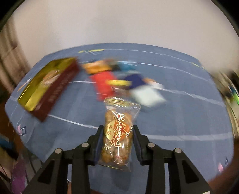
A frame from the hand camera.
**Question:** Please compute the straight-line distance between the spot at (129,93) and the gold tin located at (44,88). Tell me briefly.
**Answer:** About 30.7 centimeters apart.

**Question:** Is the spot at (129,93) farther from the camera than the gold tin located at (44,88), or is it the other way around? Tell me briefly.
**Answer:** The gold tin located at (44,88) lies farther out.

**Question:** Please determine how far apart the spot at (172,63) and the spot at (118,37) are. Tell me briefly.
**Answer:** 33.4 centimeters

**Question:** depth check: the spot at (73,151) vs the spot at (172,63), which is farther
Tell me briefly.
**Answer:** The farther one is the spot at (172,63).

